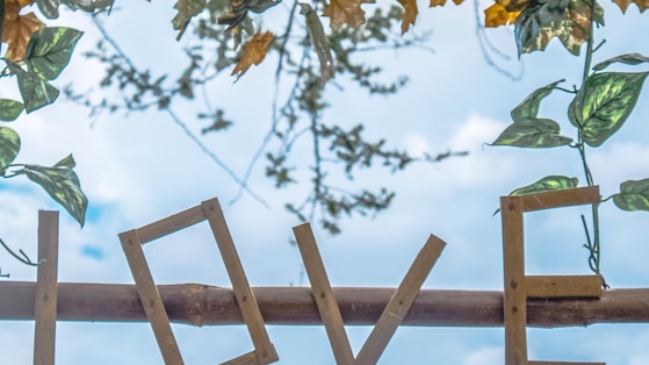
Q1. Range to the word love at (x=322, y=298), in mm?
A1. 1797

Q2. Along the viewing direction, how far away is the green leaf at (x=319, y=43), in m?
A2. 1.779

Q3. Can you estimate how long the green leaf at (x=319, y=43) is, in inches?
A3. 4.2

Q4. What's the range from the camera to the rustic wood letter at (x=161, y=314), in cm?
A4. 179.4

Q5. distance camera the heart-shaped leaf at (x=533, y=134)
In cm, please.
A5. 182.1

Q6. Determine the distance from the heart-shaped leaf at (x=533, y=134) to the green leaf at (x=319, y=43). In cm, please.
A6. 32.9

